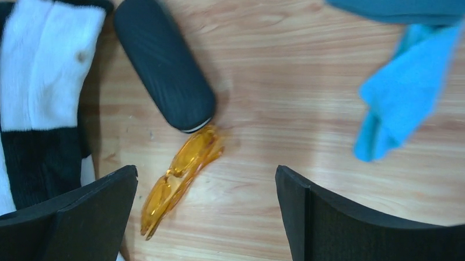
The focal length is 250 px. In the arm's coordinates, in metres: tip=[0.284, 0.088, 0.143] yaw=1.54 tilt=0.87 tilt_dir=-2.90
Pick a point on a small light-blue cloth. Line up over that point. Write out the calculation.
Small light-blue cloth: at (400, 91)
Spot straight below the gripper: (246, 151)
Gap right in the picture ≈ 0.136 m
Gap up in the picture ≈ 0.057 m
Picture right, in the arm's axes = (cos(yaw), sin(yaw)) = (cos(1.54), sin(1.54)) = (0.031, 1.000)
Picture up, in the arm's axes = (-sin(yaw), cos(yaw)) = (-1.000, 0.031)
Move = gap right × picture right + gap up × picture up = 0.136 × (0.031, 1.000) + 0.057 × (-1.000, 0.031) = (-0.053, 0.138) m
Goal = tip + move = (0.284, 0.088) + (-0.053, 0.138) = (0.231, 0.226) m
Length of the move = √((-0.053)² + 0.138²) = 0.148 m
Already lined up (within 0.02 m)? 0.148 ≥ 0.02, so no
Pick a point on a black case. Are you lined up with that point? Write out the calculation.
Black case: at (168, 71)
Spot straight below the gripper: (246, 151)
Gap right in the picture ≈ -0.074 m
Gap up in the picture ≈ 0.085 m
Picture right, in the arm's axes = (cos(yaw), sin(yaw)) = (cos(1.54), sin(1.54)) = (0.031, 1.000)
Picture up, in the arm's axes = (-sin(yaw), cos(yaw)) = (-1.000, 0.031)
Move = gap right × picture right + gap up × picture up = -0.074 × (0.031, 1.000) + 0.085 × (-1.000, 0.031) = (-0.087, -0.071) m
Goal = tip + move = (0.284, 0.088) + (-0.087, -0.071) = (0.197, 0.017) m
Length of the move = √((-0.087)² + (-0.071)²) = 0.112 m
Lined up (within 0.02 m)? 0.112 ≥ 0.02, so no
